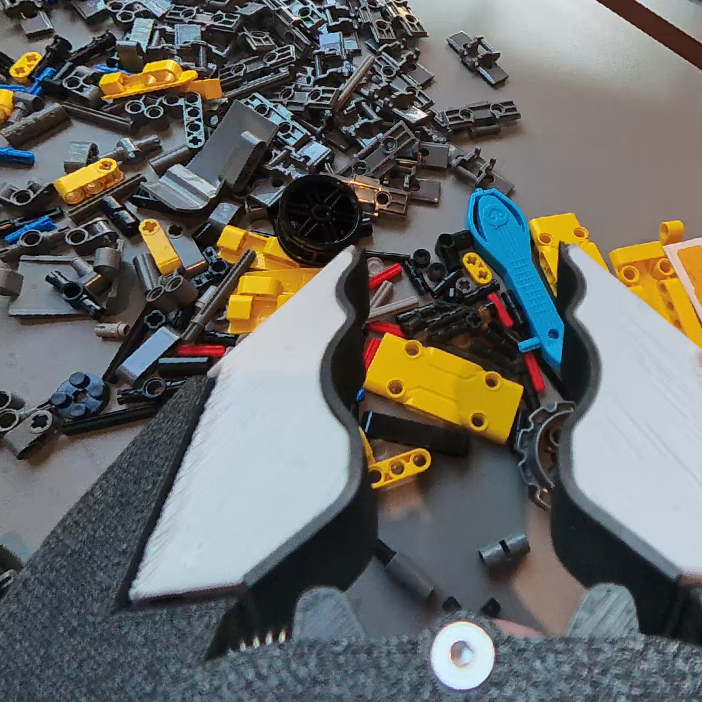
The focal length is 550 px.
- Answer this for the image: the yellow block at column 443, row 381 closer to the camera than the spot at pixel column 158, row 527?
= no
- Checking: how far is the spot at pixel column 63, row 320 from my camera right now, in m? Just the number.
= 0.224
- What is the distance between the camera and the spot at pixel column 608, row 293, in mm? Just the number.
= 104
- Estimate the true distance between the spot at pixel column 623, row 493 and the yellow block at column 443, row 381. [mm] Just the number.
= 133
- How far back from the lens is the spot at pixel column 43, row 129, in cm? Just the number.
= 25.1
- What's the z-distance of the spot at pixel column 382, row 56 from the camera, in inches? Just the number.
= 10.1
